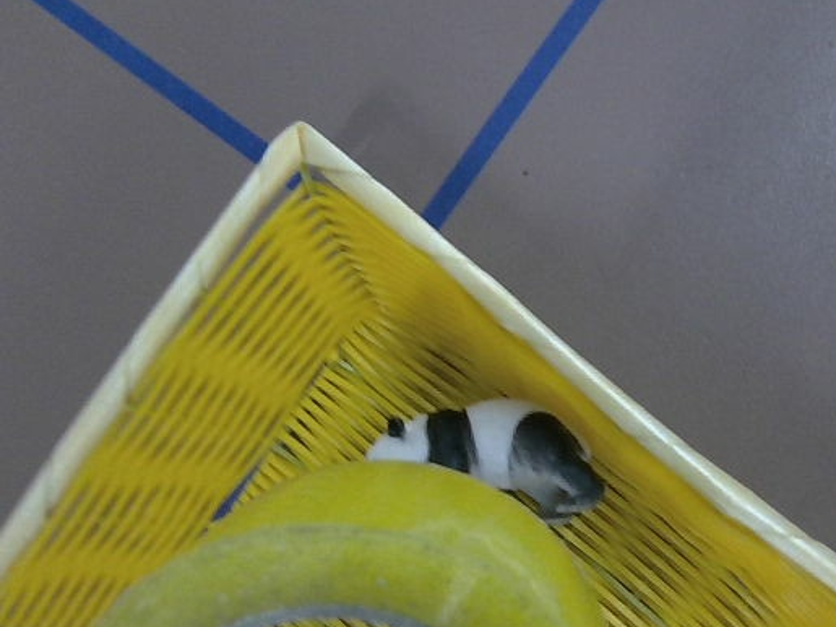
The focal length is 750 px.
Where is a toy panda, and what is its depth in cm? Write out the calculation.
Position in the image: (510, 444)
Edges: (414, 419), (602, 485)
Apparent size = √((602 − 414)² + (485 − 419)²) = 199 px
True size ≈ 7.3 cm
Distance from the camera = focal length × true size / apparent size = 750 × 7.3 / 199 = 27.5 cm
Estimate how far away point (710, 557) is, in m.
0.28
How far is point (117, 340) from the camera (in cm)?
31.7
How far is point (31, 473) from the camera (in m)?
0.32
